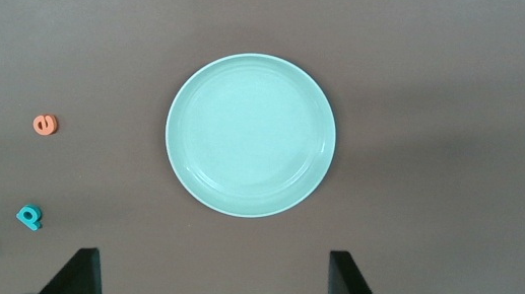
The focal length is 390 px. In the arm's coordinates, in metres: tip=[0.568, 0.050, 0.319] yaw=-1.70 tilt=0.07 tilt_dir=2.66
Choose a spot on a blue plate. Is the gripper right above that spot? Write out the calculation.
Blue plate: pixel (252, 133)
Where the gripper would land: (239, 118)
Gap right in the image: about 0.017 m
Gap up in the image: about -0.019 m
Image right, in the arm's axes = (cos(yaw), sin(yaw)) = (cos(-1.70), sin(-1.70)) = (-0.129, -0.992)
Image up, in the arm's axes = (-sin(yaw), cos(yaw)) = (0.992, -0.129)
Move = gap right * image right + gap up * image up = 0.017 * (-0.129, -0.992) + (-0.019) * (0.992, -0.129) = (-0.021, -0.014) m
Goal = tip + move = (0.568, 0.050) + (-0.021, -0.014) = (0.547, 0.036) m
Distance to move = sqrt((-0.021)^2 + (-0.014)^2) = 0.025 m
Lined up (within 0.02 m)? 0.025 >= 0.02, so no
